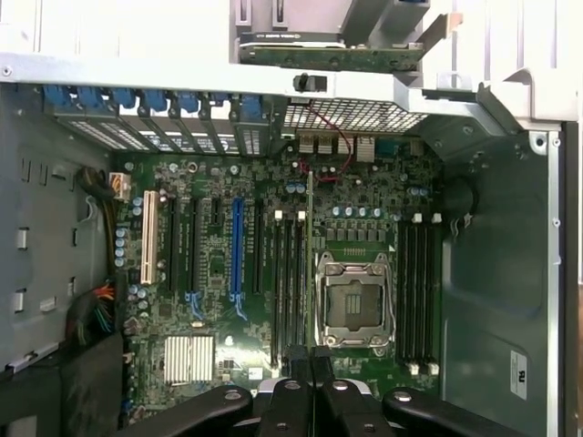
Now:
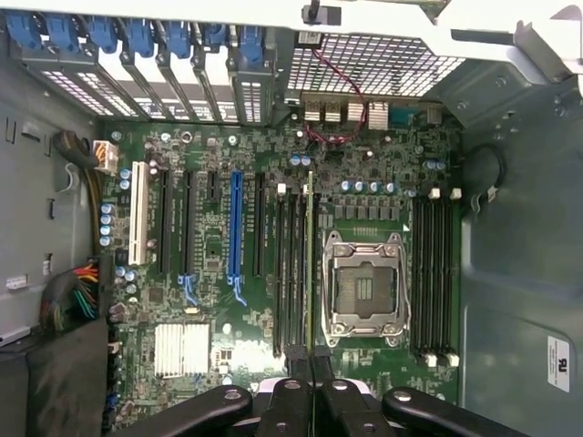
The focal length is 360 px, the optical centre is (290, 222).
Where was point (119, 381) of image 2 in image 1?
[132, 387]
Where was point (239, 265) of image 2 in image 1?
[240, 283]
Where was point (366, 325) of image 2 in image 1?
[355, 337]
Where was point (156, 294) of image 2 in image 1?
[165, 309]
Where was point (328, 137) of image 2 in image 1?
[321, 168]
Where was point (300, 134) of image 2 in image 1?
[295, 165]
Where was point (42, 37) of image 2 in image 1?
[71, 96]
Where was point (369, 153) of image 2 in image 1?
[358, 181]
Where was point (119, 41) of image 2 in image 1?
[137, 97]
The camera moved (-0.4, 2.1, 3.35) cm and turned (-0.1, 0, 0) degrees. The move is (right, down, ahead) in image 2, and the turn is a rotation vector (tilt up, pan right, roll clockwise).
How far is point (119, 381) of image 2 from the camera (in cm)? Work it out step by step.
Match in image 1: (132, 387)
Lens distortion: small
Corrected for the turn = (132, 387) rotated by (0.1, 0, 0) degrees = (132, 386)
Disparity in x = 132 - 119 = 13 px
Pixels from centre = 132 - 290 = -158 px
Depth = (focal length · move right - pixels from centre · move ahead) / disparity = (360 · (-0.4) - (-158) · 3.35) / 13 = (-144 - (-529.3)) / 13 = 385.3 / 13 = 29.6 cm
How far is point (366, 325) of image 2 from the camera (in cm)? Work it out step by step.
Match in image 1: (355, 337)
Lens distortion: small
Corrected for the turn = (355, 337) rotated by (0.1, 0, 0) degrees = (355, 336)
Disparity in x = 355 - 366 = -11 px
Pixels from centre = 355 - 290 = 65 px
Depth = (focal length · move right - pixels from centre · move ahead) / disparity = (360 · (-0.4) - 65 · 3.35) / (-11) = (-144 - 217.75) / (-11) = -361.75 / (-11) = 32.9 cm
